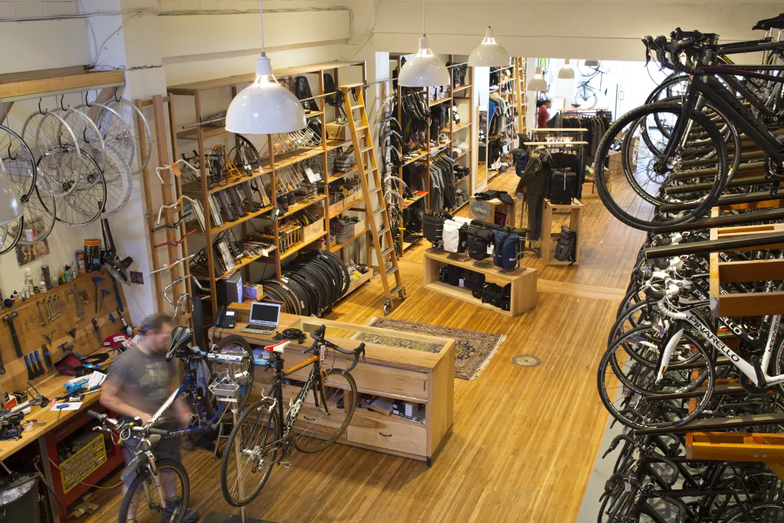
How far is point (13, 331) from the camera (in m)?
5.12
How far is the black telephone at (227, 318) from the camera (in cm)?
627.7
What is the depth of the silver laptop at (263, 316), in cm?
612.1
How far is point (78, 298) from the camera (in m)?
5.68
